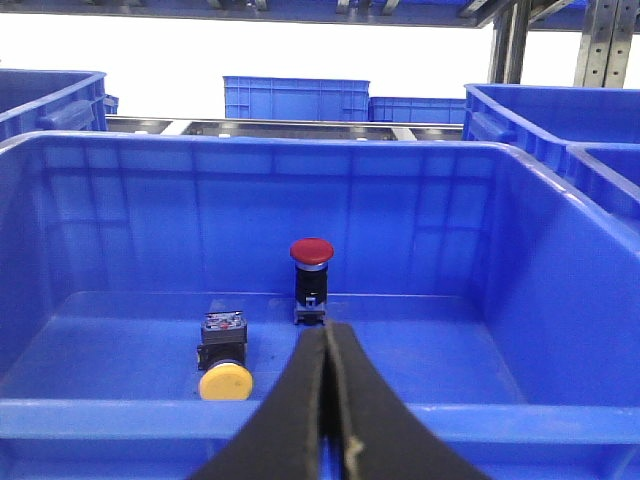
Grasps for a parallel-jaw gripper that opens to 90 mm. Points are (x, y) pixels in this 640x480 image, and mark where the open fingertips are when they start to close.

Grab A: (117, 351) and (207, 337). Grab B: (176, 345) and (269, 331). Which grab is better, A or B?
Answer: B

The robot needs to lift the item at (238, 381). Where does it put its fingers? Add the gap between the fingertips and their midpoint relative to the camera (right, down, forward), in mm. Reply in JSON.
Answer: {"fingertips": [[183, 356], [262, 347]], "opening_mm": 64, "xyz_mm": [-77, 102, 407]}

